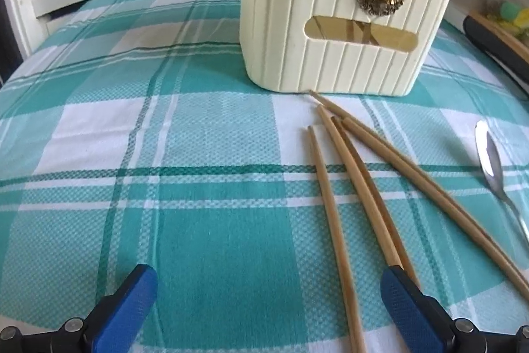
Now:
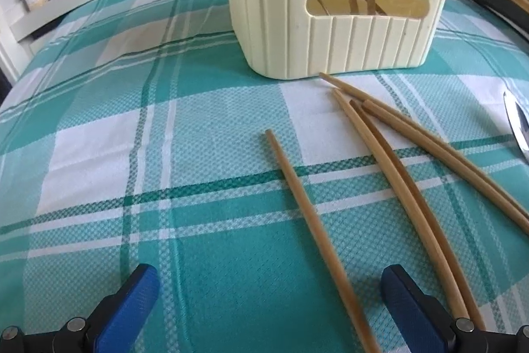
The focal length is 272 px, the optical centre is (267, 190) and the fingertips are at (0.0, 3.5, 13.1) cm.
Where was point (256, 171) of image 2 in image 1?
[238, 163]
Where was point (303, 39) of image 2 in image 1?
[298, 58]
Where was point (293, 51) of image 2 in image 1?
[288, 67]
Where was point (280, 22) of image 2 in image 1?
[280, 40]
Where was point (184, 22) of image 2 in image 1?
[196, 28]
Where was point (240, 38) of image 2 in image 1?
[244, 50]
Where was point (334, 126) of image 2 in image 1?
[314, 136]
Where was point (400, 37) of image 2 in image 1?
[387, 66]
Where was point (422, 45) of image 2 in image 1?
[407, 76]
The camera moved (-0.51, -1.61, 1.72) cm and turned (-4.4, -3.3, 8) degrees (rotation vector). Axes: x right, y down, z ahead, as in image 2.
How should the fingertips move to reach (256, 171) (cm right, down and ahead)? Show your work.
In image 1: (238, 163)
Lens distortion: small
With the camera's turn undone = (238, 163) rotated by (4.4, 3.3, -8) degrees = (249, 145)
Disparity in y = 145 − 171 = -26 px
Pixels from centre = 145 − 190 = -45 px
Depth = (focal length × move down − pixels from centre × move ahead) / disparity = (272 × (-1.61) − (-45) × 1.72) / (-26) = (-437.92 − (-77.4)) / (-26) = -360.52 / (-26) = 13.9 cm
Right of the camera = (x − centre x) × depth / focal length = (256 − 267) × 13.9 / 272 = -0.6 cm
Down from the camera = (y − centre y) × depth / focal length = (171 − 190) × 13.9 / 272 = -1.0 cm
Offset = (right, down, depth) − fingertips = (-0.6, -1.0, 13.9) − (0.0, 3.5, 13.1) = (-0.6, -4.5, 0.8) cm
Between the fingers? no
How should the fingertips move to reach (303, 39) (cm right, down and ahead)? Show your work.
In image 1: (298, 58)
Lens distortion: too large to triangulate
Depth by eye ≈ 15.2 cm
Right of the camera ≈ 2.3 cm
Down from the camera ≈ -9.6 cm
Offset = (right, down, depth) − fingertips = (2.3, -9.6, 15.2) − (0.0, 3.5, 13.1) = (2.3, -13.1, 2.1) cm
Between the fingers? no
